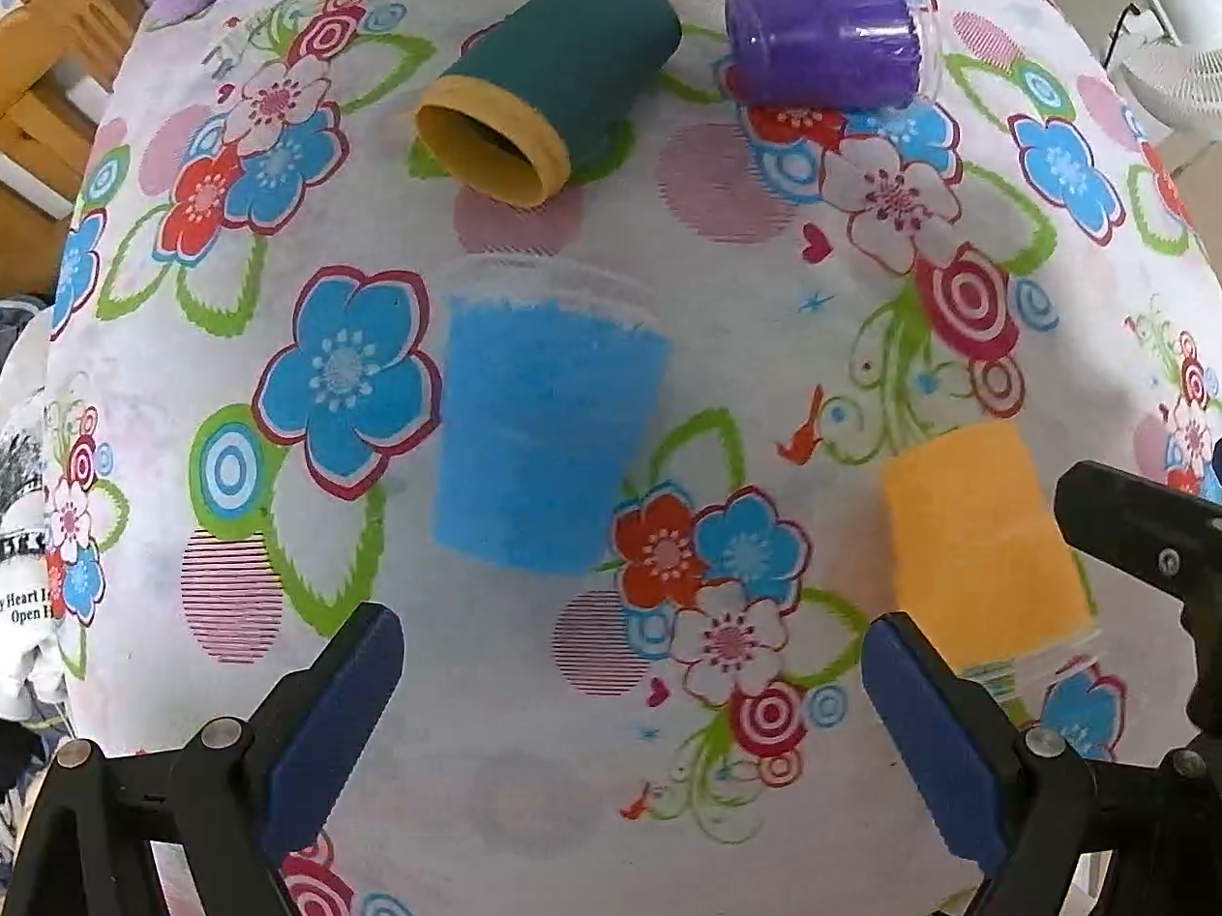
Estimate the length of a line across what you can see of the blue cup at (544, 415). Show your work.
True size ~ 6.0 cm
Opposite edges: (441, 406), (646, 425)
Apparent size = sqrt((646 - 441)**2 + (425 - 406)**2) = 206 px
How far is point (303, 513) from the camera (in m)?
0.210
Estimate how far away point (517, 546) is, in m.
0.157
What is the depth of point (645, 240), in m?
0.228
